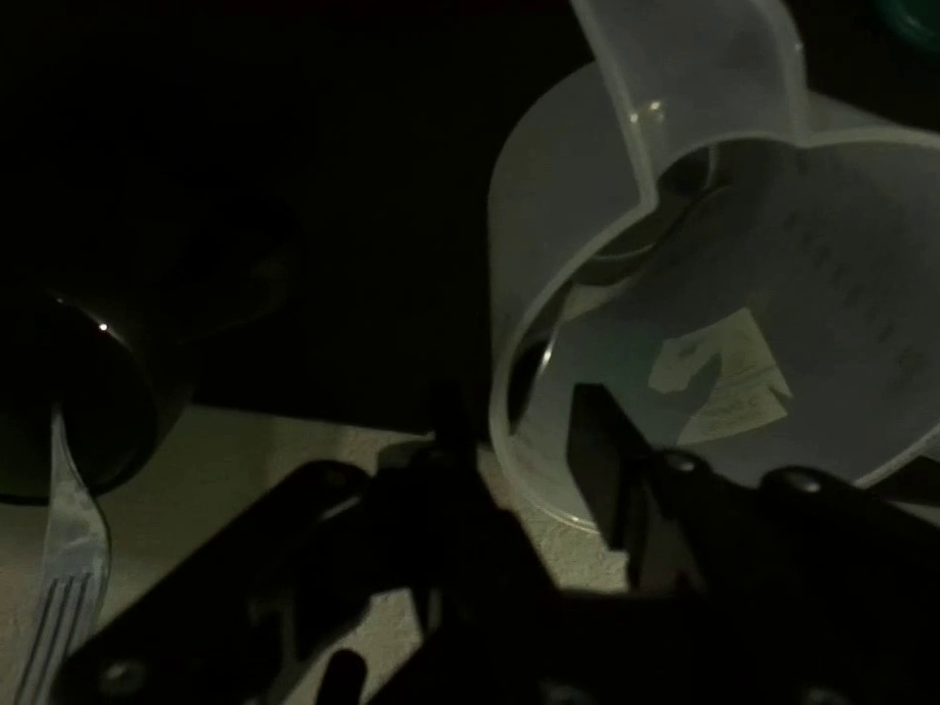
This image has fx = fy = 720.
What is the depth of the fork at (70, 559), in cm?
20.9
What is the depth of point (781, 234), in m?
0.26
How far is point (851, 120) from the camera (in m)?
0.15
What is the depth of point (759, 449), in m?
0.23
